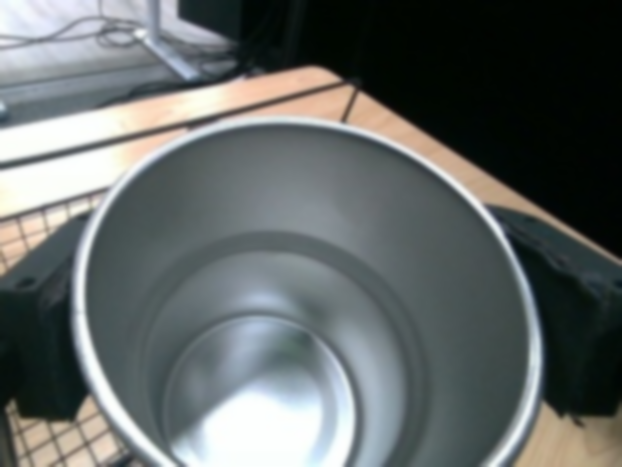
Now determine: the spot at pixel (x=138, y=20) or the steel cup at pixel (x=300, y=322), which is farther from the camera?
the spot at pixel (x=138, y=20)
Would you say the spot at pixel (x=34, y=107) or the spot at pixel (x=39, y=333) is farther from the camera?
the spot at pixel (x=34, y=107)
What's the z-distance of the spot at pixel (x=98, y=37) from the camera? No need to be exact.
1.80 m
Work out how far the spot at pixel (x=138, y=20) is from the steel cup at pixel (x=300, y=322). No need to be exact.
2.31 m
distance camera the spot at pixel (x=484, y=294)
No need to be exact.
0.09 m
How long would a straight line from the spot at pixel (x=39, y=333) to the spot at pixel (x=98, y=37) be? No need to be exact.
2.16 m
